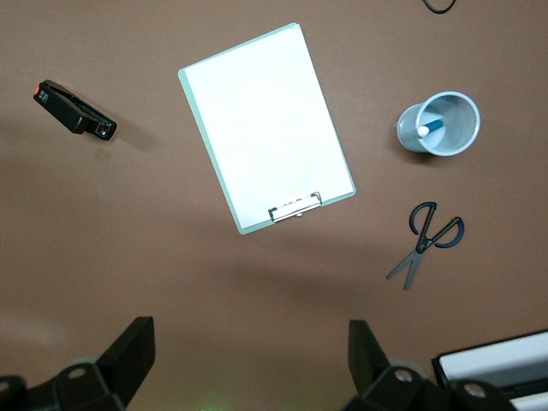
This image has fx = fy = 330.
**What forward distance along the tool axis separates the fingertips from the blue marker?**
Around 0.31 m to go.

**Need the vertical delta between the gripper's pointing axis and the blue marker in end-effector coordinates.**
Shift 0.13 m up to line up.

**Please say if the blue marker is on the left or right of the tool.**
right

